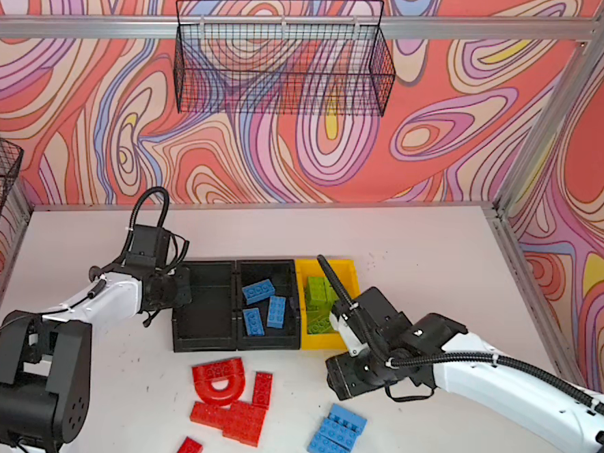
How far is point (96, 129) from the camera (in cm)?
111.6
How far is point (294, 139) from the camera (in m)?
1.147
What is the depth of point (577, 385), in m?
0.992
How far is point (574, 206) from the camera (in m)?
1.021
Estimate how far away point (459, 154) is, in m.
1.180
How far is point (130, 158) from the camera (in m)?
1.175
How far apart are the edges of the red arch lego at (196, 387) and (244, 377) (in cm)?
9.2
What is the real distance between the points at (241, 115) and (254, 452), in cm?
69.3
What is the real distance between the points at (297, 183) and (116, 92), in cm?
47.6
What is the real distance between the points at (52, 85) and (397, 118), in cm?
74.1
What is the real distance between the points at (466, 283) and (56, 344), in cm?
88.5
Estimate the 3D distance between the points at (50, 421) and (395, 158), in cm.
97.3
